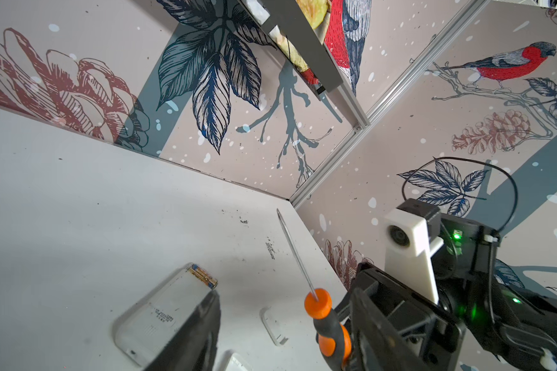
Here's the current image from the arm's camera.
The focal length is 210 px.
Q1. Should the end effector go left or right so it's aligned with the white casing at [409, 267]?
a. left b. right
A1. b.

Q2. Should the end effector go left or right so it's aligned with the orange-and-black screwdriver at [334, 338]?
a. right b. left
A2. a.

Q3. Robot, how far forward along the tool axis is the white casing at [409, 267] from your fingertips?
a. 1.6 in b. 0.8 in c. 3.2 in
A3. c.

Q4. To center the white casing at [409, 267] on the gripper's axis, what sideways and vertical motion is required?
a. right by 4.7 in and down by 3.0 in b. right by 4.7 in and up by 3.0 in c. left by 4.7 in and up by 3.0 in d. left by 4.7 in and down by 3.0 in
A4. a.

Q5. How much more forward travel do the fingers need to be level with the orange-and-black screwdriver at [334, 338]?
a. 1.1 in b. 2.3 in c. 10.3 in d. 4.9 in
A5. a.

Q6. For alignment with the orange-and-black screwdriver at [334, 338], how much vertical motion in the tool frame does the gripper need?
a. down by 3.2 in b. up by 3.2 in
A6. a.

